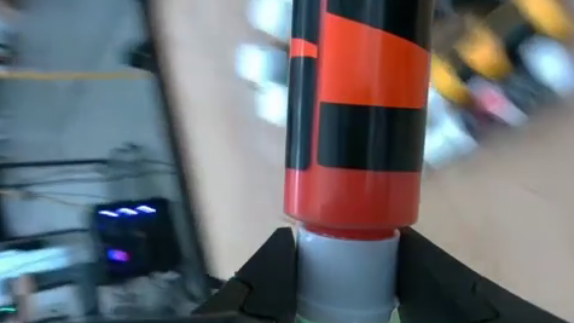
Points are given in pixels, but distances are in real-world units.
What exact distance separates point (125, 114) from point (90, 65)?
1.025 metres

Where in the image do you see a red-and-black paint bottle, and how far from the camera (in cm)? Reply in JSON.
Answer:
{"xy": [358, 85], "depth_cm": 8.1}

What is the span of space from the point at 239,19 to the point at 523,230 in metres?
0.377

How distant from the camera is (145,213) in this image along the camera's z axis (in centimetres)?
251.9

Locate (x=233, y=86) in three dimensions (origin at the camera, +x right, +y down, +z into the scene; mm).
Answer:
(-64, -92, 488)

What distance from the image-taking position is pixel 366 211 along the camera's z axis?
0.272ft

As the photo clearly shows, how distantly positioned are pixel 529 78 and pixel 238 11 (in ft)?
1.164

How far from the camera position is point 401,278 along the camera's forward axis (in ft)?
0.312

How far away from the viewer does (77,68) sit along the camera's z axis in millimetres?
4096

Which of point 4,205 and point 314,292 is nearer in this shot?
point 314,292

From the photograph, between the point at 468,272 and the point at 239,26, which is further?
the point at 239,26

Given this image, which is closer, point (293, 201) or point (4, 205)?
point (293, 201)

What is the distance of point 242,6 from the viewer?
1.533 ft

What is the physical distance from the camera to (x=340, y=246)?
85mm

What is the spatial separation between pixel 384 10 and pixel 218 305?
0.065 metres

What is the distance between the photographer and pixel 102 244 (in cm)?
236.5

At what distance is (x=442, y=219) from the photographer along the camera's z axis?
282 millimetres

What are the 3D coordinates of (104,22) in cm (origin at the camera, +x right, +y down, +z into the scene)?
(-159.1, -121.6, 353.7)
